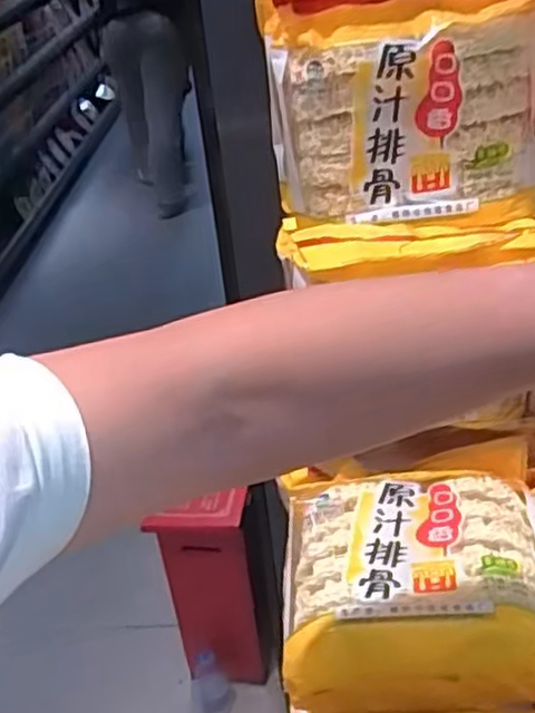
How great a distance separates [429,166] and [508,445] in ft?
0.770

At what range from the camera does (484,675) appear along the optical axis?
19.29 inches

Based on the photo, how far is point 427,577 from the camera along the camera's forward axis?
0.519 m

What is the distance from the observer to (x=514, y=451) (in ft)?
2.048

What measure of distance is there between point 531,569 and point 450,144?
0.322 meters

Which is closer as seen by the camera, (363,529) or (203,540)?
(363,529)

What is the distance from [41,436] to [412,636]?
0.317 metres

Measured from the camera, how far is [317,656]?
503 millimetres

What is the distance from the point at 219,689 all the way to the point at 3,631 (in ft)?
2.000

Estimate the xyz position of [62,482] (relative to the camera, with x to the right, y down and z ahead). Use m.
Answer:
(-0.078, 0.049, 0.288)

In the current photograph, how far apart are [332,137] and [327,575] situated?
0.331m

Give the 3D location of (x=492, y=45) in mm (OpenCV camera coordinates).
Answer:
(160, -220, 551)

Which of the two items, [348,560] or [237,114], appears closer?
[348,560]

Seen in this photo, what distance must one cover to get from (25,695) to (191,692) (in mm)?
432

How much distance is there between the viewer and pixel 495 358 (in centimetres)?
36.3

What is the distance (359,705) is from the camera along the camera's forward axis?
52.9cm

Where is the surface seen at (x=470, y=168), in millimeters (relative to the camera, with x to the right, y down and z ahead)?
(157, -143, 591)

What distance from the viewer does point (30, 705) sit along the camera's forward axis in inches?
70.89

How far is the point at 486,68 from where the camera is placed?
0.558 meters

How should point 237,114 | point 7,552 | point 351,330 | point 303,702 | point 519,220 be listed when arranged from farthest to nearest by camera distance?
point 237,114 > point 519,220 > point 303,702 > point 351,330 > point 7,552

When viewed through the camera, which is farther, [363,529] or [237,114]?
[237,114]

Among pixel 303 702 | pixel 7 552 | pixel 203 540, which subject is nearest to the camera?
pixel 7 552

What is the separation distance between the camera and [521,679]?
1.596 ft
